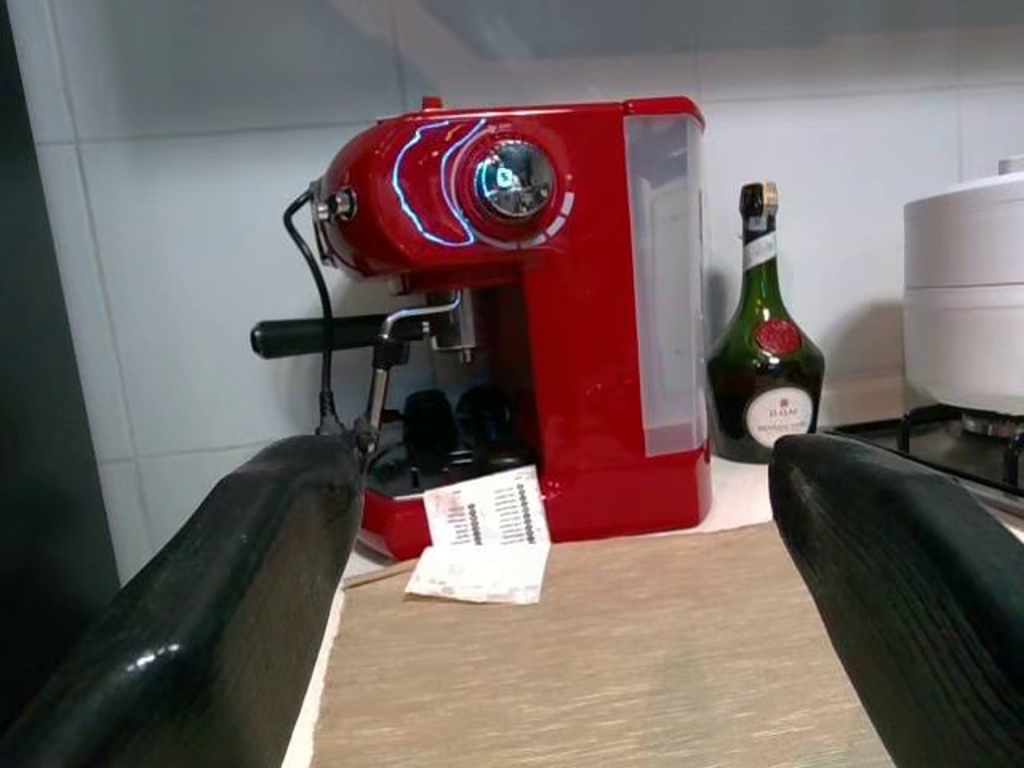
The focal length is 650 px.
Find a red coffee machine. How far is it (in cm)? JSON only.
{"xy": [528, 304], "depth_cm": 40.4}
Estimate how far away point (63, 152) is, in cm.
53.4
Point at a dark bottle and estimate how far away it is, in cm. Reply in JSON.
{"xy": [765, 360], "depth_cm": 54.0}
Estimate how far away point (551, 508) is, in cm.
40.9
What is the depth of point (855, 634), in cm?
7.8
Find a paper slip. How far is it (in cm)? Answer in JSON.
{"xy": [482, 535], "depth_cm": 39.8}
